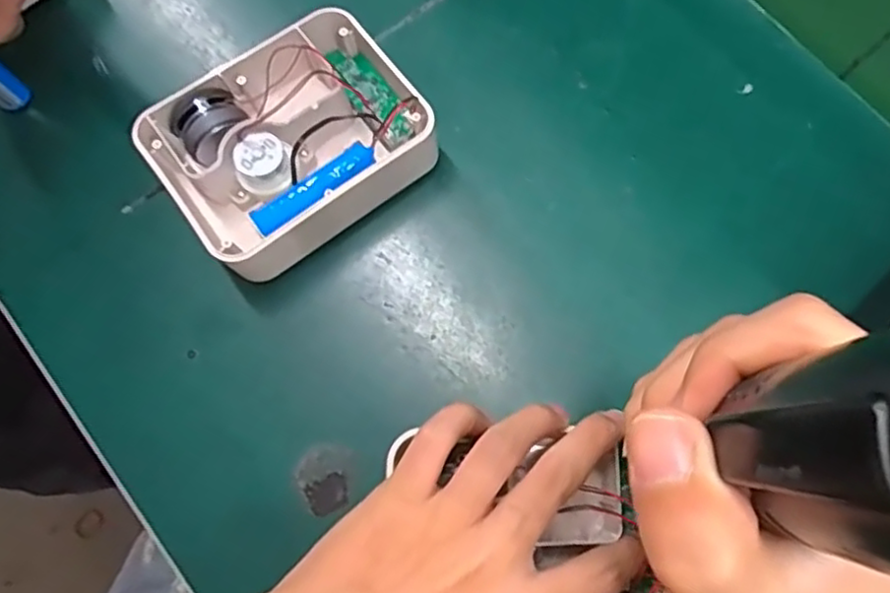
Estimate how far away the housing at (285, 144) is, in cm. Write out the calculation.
Opposite edges: (182, 214), (397, 66)
True size ≈ 14.0 cm
Size in pixels = √((397 - 182)² + (214 - 66)²) = 261 px
Focal length ≈ 670 px
Depth = focal length · true size / size in pixels = 670 · 14.0 / 261 = 35.9 cm
